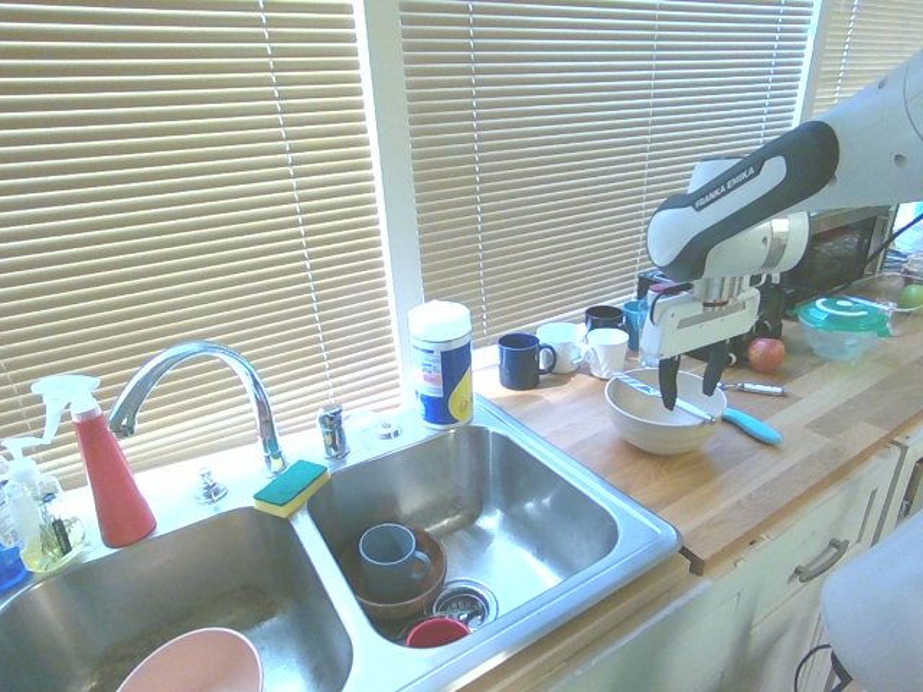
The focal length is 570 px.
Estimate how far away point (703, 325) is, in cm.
79.1
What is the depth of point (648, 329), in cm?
77.0
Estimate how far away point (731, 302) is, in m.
0.800
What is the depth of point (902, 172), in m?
0.436
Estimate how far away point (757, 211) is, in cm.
52.3
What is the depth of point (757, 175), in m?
0.517
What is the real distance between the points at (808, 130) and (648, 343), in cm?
34.8
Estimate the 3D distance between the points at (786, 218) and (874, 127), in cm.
19.8
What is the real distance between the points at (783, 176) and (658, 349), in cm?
31.2
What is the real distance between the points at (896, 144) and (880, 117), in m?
0.025
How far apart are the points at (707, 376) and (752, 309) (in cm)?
11.9
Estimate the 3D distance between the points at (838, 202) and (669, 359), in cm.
34.3
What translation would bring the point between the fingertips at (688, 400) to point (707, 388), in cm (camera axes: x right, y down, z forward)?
3.4, -1.6, 1.4
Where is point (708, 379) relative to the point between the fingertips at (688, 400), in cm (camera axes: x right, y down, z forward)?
3.4, -3.0, 0.8
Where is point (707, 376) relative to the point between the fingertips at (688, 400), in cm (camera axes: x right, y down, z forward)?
3.2, -3.4, 0.9
